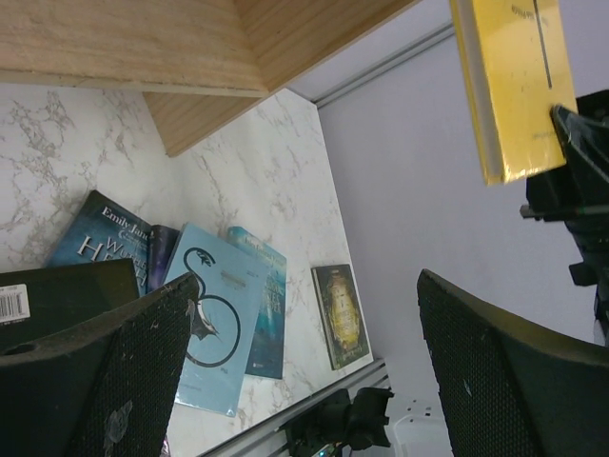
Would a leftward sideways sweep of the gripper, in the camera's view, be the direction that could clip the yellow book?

no

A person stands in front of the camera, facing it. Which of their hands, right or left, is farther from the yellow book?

right

